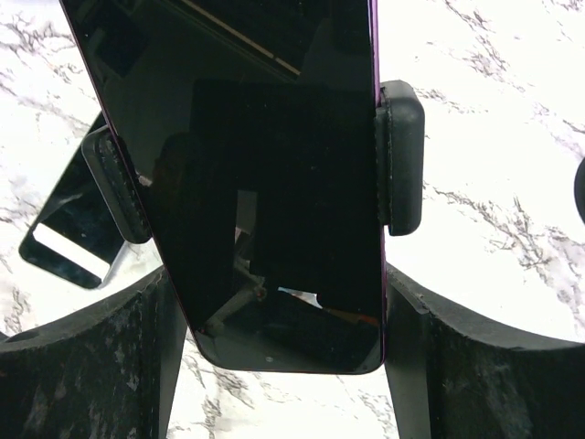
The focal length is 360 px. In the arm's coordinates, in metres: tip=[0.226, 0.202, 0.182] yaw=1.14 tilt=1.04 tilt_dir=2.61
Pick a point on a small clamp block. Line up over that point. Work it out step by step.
Small clamp block: pixel (400, 112)
Where the gripper would land: (281, 269)
Gap right in the picture ≈ 0.019 m
Gap up in the picture ≈ 0.034 m
Picture right, in the arm's axes = (cos(yaw), sin(yaw)) = (cos(1.14), sin(1.14)) = (0.418, 0.909)
Picture up, in the arm's axes = (-sin(yaw), cos(yaw)) = (-0.909, 0.418)
Move = gap right * picture right + gap up * picture up = 0.019 * (0.418, 0.909) + 0.034 * (-0.909, 0.418) = (-0.023, 0.031) m
Goal = tip + move = (0.226, 0.202) + (-0.023, 0.031) = (0.203, 0.233) m
Length of the move = sqrt((-0.023)^2 + 0.031^2) = 0.039 m
Lined up before the move (within 0.02 m)? 0.039 >= 0.02, so no
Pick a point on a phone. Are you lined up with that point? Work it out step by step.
Phone: pixel (239, 104)
Where the gripper would land: (281, 269)
Gap right in the picture ≈ -0.018 m
Gap up in the picture ≈ 0.039 m
Picture right, in the arm's axes = (cos(yaw), sin(yaw)) = (cos(1.14), sin(1.14)) = (0.418, 0.909)
Picture up, in the arm's axes = (-sin(yaw), cos(yaw)) = (-0.909, 0.418)
Move = gap right * picture right + gap up * picture up = -0.018 * (0.418, 0.909) + 0.039 * (-0.909, 0.418) = (-0.043, 0.000) m
Goal = tip + move = (0.226, 0.202) + (-0.043, 0.000) = (0.183, 0.202) m
Length of the move = sqrt((-0.043)^2 + 0.000^2) = 0.043 m
Lined up (within 0.02 m)? 0.043 >= 0.02, so no
